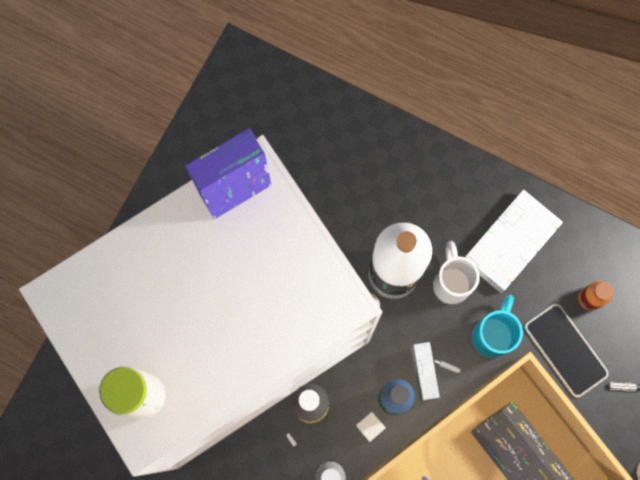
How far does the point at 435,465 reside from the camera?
5.929ft

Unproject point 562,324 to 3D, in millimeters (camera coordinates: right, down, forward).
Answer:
(423, 147, 1847)

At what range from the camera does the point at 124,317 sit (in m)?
1.424

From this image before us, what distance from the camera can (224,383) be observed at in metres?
1.407

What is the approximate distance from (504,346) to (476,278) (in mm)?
152

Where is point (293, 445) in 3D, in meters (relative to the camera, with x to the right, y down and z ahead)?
(-0.045, 0.352, 1.814)

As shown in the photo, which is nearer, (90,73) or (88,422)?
(88,422)

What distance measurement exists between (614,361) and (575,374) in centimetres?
7.5

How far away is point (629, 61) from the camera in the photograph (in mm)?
2816

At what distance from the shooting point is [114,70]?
110.89 inches

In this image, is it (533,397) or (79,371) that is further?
(533,397)

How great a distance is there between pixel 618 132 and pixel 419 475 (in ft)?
4.395

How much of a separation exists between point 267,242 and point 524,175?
0.650 m

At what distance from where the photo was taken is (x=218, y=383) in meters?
1.407

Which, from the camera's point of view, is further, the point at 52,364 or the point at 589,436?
the point at 52,364

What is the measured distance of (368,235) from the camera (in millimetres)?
1886

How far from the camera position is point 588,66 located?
2.814 m

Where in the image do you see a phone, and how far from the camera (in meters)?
(566,350), 1.838 meters
